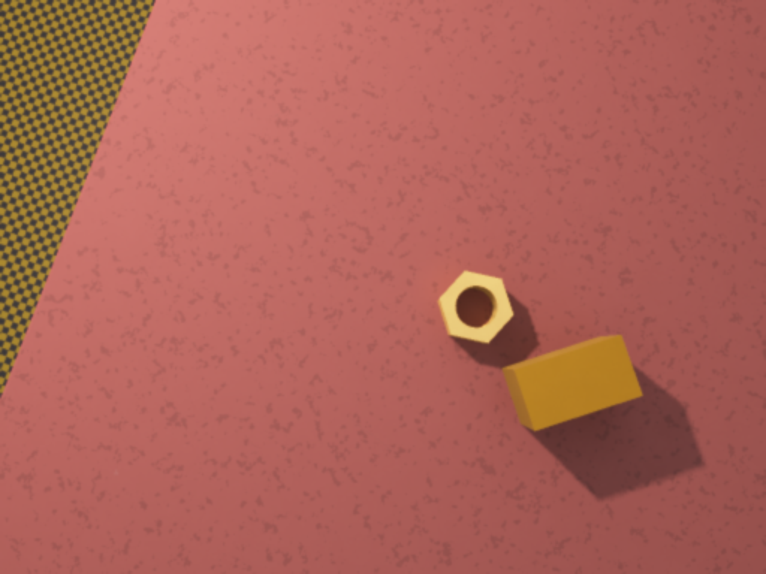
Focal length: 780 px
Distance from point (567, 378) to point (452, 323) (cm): 6.1
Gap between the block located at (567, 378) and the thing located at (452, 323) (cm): 1.6
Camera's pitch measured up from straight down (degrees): 5
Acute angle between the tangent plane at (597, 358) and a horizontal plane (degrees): 0
